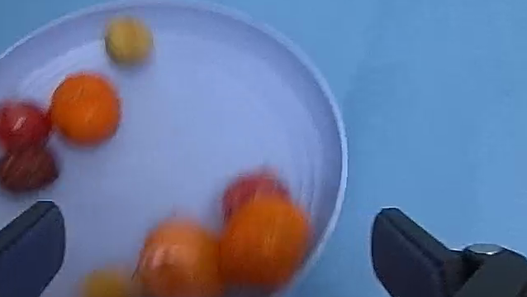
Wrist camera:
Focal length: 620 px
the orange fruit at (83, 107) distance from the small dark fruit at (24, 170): 43 mm
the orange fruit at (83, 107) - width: 36 mm
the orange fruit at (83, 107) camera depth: 300 mm
